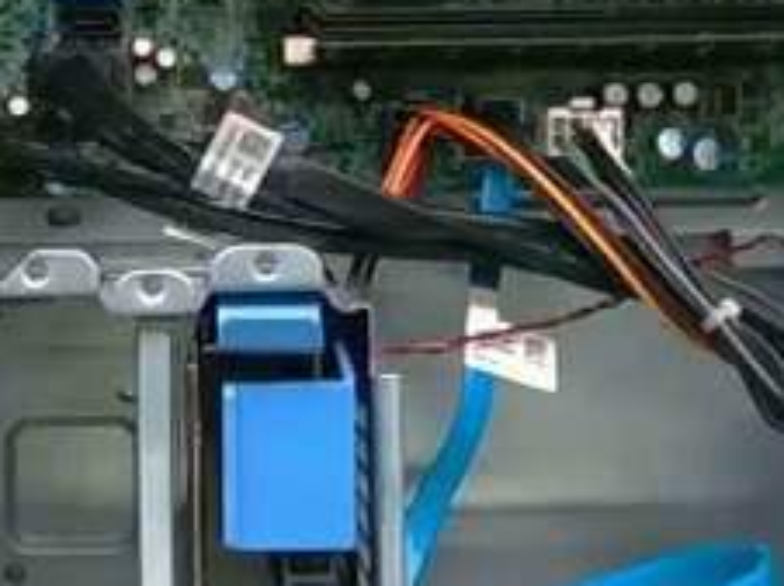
### Please work out how wide the blue block at pixel 289,428 is. No need to be exact.
2 centimeters

### So how far away from us is the blue block at pixel 289,428 in this picture? No need to be exact.
22 centimeters

